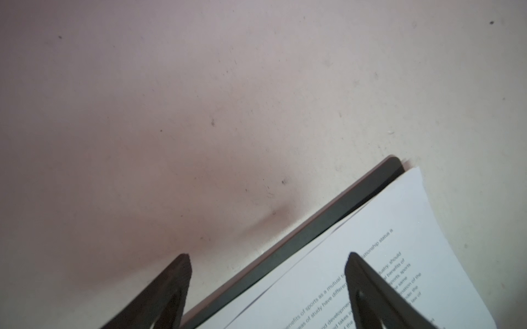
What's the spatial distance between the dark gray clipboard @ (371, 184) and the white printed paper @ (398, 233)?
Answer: 1.7 inches
